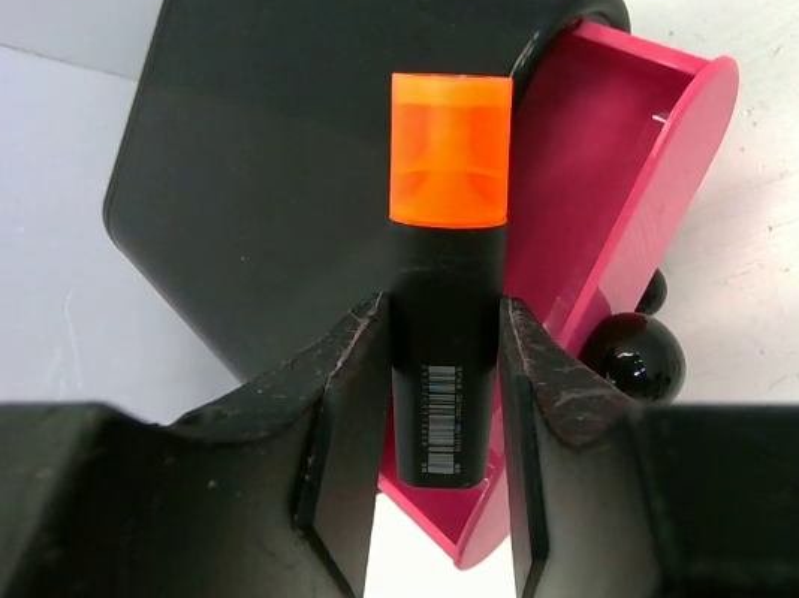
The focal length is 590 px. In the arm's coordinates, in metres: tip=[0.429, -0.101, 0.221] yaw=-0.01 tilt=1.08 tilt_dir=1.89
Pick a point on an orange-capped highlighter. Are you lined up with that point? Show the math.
Orange-capped highlighter: at (451, 118)
Going straight down, the gripper lands at: (446, 310)
Error right in the picture ≈ 0.019 m
Error up in the picture ≈ 0.040 m
Picture right, in the arm's axes = (cos(yaw), sin(yaw)) = (cos(-0.01), sin(-0.01)) = (1.000, -0.010)
Picture up, in the arm's axes = (-sin(yaw), cos(yaw)) = (0.010, 1.000)
Move = error right × picture right + error up × picture up = 0.019 × (1.000, -0.010) + 0.040 × (0.010, 1.000) = (0.019, 0.040) m
Target = tip + move = (0.429, -0.101) + (0.019, 0.040) = (0.448, -0.061) m
Distance to move = √(0.019² + 0.040²) = 0.044 m
Lined up (within 0.02 m)? 0.044 ≥ 0.02, so no
